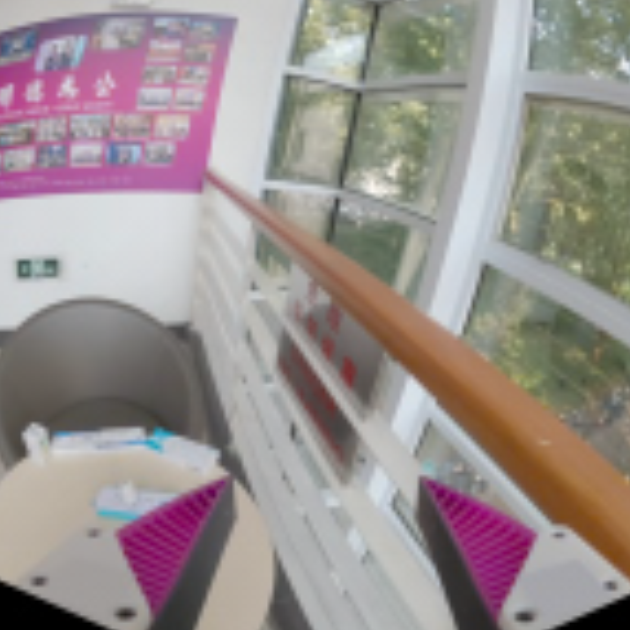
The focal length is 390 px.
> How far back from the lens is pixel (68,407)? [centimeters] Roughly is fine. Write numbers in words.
one hundred twenty centimetres
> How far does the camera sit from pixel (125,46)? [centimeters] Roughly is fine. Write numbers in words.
one hundred sixty-four centimetres
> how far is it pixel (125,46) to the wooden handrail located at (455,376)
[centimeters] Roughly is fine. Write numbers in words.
two hundred forty-seven centimetres
